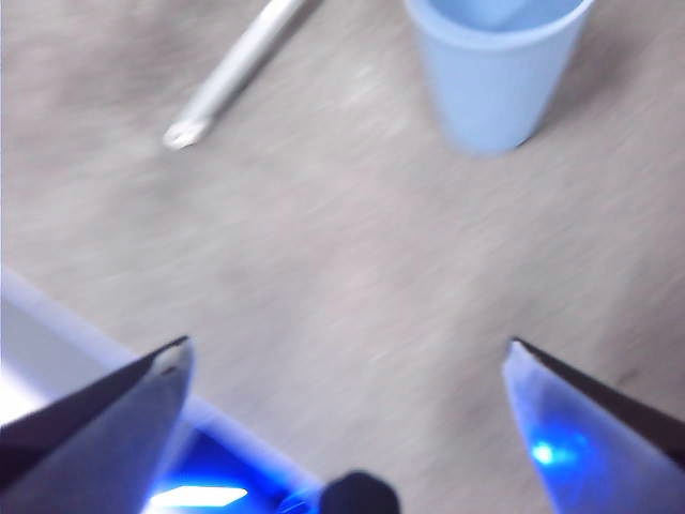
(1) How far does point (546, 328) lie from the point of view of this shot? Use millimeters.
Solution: about 256 mm
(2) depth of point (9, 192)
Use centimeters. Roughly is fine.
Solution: about 37 cm
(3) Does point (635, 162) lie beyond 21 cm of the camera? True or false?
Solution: true
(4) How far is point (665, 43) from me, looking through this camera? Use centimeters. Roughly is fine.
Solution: about 30 cm
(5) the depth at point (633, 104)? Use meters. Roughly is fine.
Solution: about 0.29 m
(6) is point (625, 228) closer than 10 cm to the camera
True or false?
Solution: false
